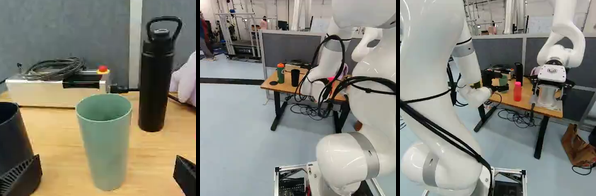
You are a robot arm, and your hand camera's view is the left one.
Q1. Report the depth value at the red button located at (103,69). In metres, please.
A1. 0.593

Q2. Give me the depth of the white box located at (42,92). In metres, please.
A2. 0.561

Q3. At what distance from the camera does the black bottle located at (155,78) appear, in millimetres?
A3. 371

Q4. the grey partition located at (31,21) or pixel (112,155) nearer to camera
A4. pixel (112,155)

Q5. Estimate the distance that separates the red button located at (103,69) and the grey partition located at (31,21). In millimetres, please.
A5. 329

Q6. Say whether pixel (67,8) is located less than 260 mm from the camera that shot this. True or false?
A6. false

